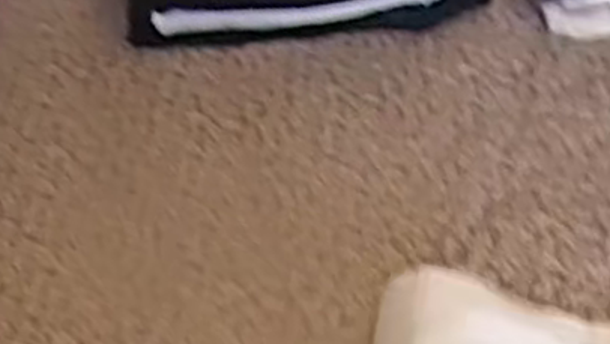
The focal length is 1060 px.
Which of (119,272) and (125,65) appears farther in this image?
(125,65)

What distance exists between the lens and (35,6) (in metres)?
0.976

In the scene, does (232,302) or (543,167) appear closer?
(232,302)

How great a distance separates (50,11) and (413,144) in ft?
1.241

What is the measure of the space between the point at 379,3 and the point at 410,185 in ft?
0.687

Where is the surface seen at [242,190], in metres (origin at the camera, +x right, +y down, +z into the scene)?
(-0.046, 0.013, 0.773)

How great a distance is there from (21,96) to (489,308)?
1.442ft

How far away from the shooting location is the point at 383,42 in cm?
90.8

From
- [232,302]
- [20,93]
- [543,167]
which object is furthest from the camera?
[20,93]

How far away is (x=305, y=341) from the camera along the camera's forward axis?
683mm

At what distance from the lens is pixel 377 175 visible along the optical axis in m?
0.783

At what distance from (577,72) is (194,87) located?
0.313 m

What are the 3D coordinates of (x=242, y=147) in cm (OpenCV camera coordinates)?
(-4.8, -1.8, 80.8)

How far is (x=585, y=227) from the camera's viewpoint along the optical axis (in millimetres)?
738

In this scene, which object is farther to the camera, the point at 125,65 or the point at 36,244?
the point at 125,65

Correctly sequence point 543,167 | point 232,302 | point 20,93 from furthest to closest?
point 20,93, point 543,167, point 232,302

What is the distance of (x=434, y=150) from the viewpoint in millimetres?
799

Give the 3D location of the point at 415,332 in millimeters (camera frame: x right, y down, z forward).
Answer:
(66, 96, 633)

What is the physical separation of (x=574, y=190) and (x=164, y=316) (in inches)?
12.02

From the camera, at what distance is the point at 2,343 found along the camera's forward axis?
27.50 inches

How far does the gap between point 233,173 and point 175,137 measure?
6.6cm

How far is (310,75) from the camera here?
87.2 centimetres

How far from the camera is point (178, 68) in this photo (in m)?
0.888
